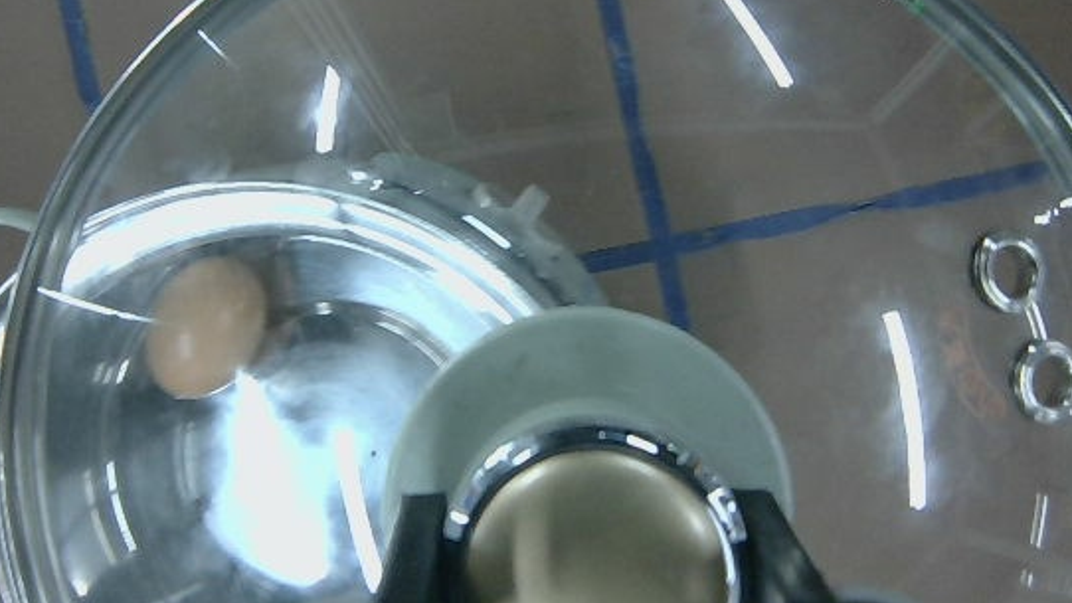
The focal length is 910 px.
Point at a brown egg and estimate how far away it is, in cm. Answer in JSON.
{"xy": [206, 329], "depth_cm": 26.6}
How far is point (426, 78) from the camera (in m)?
0.42
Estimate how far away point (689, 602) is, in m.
0.13
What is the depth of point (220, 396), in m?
0.27
